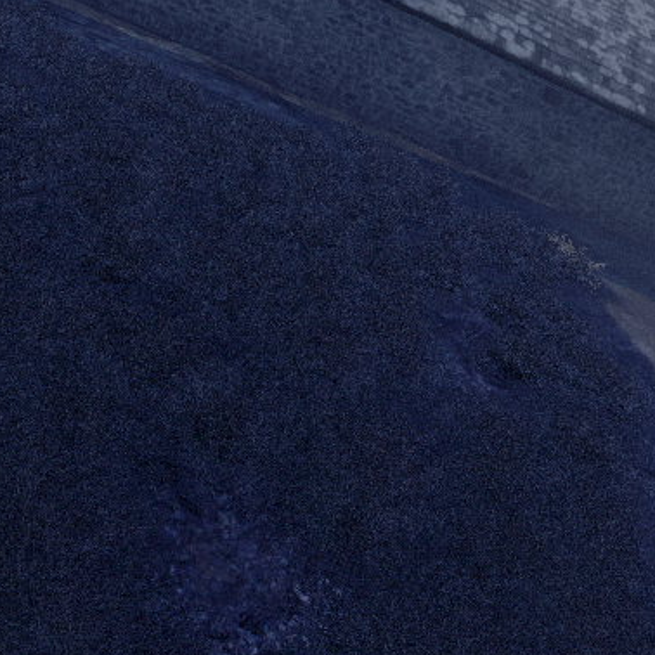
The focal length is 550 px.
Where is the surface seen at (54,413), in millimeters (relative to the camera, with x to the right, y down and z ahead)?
(-1530, 454, 3194)

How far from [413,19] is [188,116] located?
23.0 ft

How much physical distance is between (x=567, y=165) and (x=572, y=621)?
12.9m

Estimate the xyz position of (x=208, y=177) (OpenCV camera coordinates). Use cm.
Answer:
(-152, -193, 682)

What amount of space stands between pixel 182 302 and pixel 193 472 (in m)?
1.35

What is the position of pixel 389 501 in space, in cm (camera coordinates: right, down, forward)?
(39, 110, 382)

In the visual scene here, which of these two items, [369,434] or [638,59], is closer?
[369,434]

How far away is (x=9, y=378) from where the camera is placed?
3275 millimetres

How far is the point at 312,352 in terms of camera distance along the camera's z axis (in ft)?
14.9

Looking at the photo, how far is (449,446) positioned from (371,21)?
10.6 m

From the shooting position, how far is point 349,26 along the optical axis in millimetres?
11958

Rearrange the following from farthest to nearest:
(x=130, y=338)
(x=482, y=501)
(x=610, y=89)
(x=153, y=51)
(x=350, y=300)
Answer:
(x=610, y=89)
(x=153, y=51)
(x=350, y=300)
(x=482, y=501)
(x=130, y=338)

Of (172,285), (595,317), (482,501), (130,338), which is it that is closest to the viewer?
(130,338)

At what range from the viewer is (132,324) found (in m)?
3.91

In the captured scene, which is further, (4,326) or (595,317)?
(595,317)

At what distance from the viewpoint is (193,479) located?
11.6 ft

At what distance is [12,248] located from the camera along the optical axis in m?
3.87

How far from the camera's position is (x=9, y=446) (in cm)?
284

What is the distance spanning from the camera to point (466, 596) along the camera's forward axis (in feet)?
11.4

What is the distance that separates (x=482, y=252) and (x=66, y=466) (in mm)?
6993

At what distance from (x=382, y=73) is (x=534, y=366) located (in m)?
9.24

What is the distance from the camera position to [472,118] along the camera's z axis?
13.3 metres

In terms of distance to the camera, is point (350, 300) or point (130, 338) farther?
point (350, 300)
